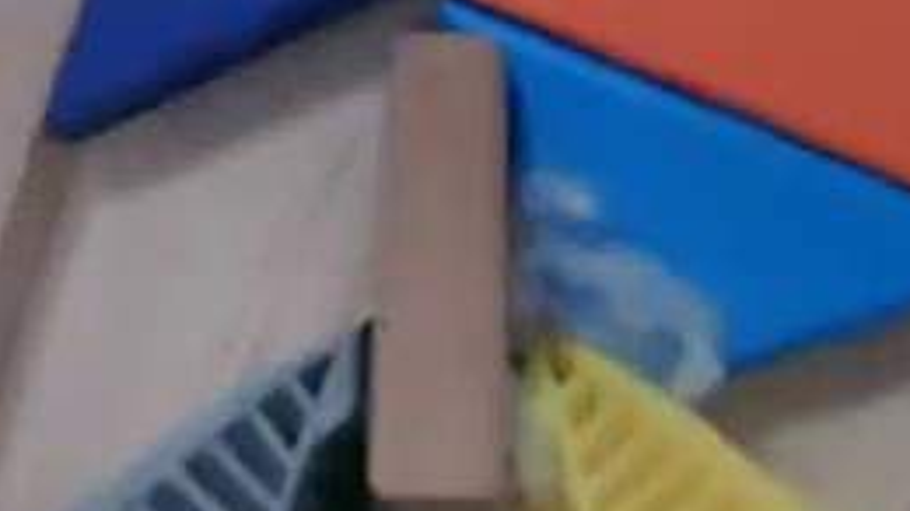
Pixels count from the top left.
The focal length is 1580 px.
Q: How long does the wooden slat measure from end to end (centimeters)?
A: 3.4 centimeters
